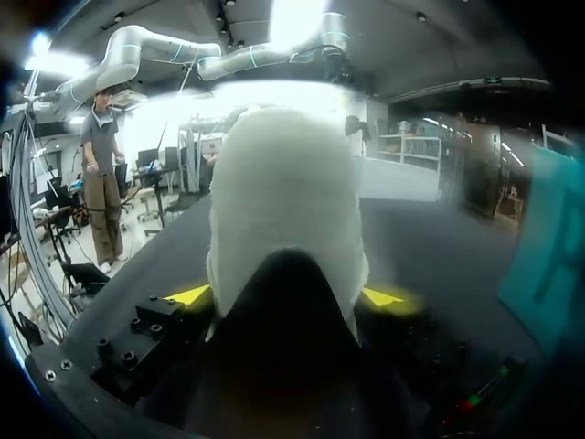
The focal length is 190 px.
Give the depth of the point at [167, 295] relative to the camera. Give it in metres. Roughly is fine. 0.13
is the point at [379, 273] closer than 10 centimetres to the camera no
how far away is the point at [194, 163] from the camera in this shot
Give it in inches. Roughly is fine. 77
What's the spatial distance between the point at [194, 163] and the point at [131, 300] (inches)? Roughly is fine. 86
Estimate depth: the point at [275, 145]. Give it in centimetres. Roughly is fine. 7
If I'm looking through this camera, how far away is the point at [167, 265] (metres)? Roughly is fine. 0.17
